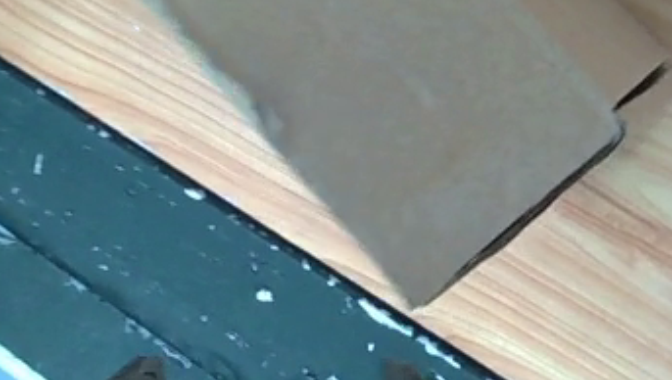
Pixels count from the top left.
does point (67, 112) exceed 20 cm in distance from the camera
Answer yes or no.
Yes

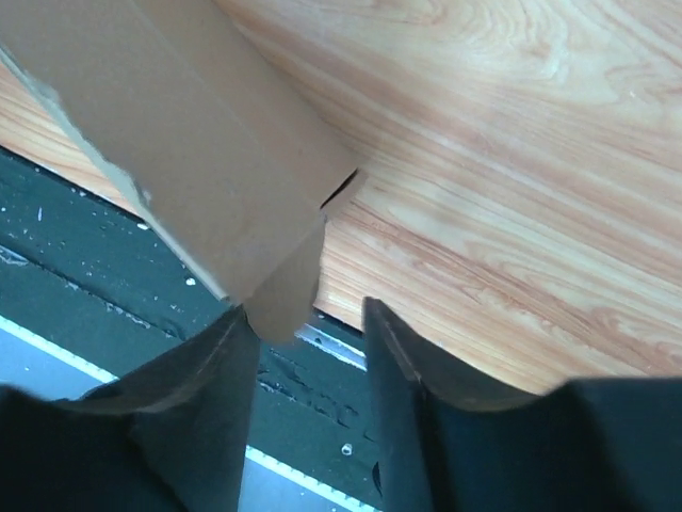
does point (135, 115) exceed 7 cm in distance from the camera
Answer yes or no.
Yes

